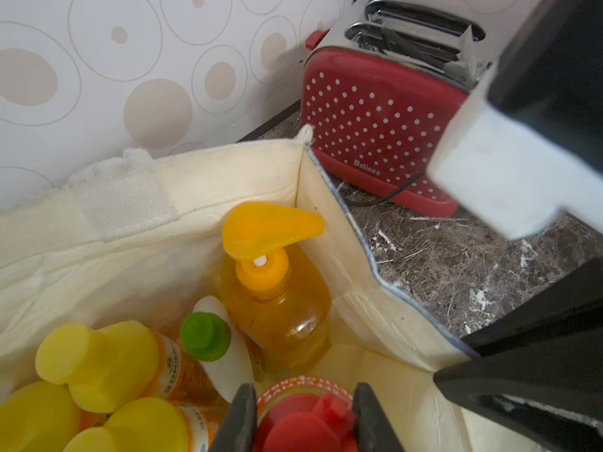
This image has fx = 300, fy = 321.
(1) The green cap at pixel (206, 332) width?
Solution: approx. 3.5 cm
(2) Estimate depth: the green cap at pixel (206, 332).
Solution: approx. 19.8 cm
